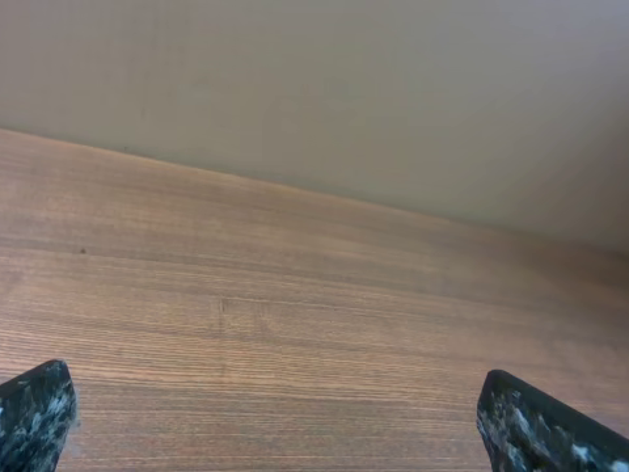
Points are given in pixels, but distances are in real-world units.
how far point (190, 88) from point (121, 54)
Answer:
~9.2cm.
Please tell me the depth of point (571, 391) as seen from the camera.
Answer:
~43.6cm.
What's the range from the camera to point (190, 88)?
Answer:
~55.2cm.
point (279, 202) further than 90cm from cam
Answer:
Nope.
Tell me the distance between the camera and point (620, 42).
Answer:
~66.0cm.
